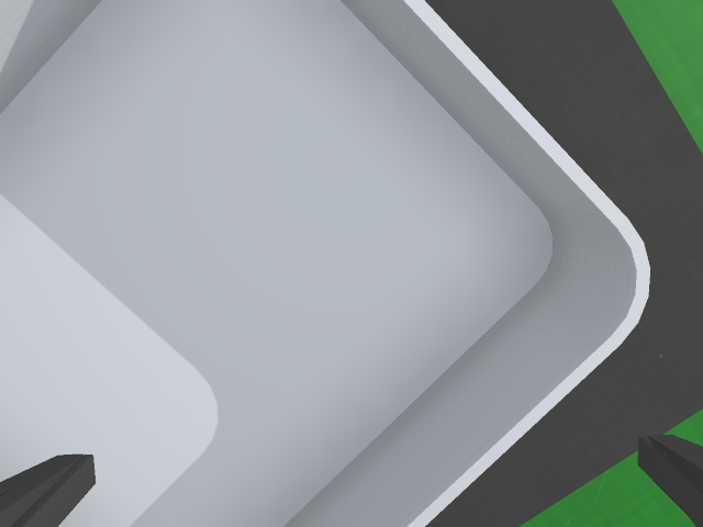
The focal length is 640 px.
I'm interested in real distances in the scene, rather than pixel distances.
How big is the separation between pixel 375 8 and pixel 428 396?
0.16 m

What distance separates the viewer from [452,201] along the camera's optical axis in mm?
273

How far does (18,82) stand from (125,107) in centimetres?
4.1

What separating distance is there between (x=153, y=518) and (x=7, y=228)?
146 mm

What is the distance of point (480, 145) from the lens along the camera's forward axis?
26.7 centimetres

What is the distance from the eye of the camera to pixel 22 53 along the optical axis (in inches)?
9.54

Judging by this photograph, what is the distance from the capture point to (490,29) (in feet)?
0.87

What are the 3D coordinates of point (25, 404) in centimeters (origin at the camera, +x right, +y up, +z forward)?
(-14.5, -6.3, 28.7)

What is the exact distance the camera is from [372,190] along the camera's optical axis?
0.893ft

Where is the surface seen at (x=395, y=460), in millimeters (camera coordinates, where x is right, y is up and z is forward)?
(18, -79, 255)

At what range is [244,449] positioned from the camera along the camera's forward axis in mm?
291

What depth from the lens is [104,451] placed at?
29.1cm

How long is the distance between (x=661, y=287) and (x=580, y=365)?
0.356ft

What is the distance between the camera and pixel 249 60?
263 millimetres
